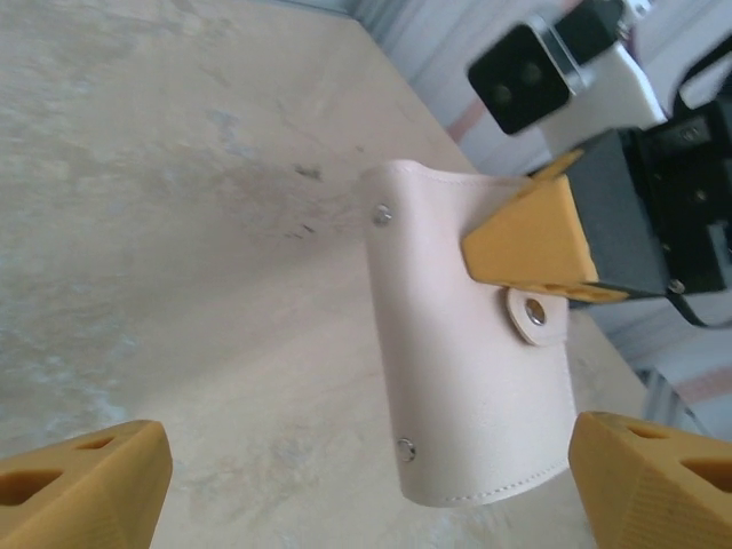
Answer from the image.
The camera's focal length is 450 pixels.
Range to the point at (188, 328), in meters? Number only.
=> 0.291
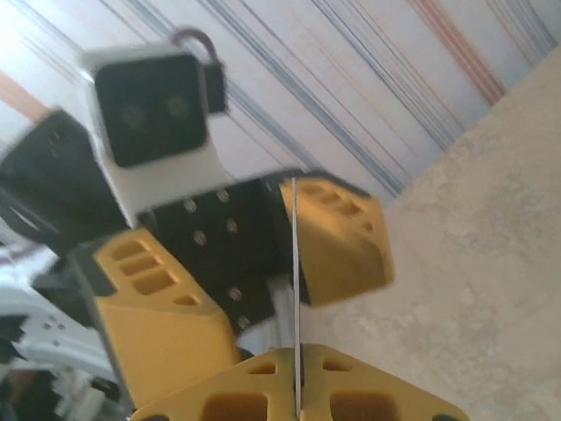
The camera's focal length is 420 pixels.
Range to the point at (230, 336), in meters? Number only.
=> 0.108
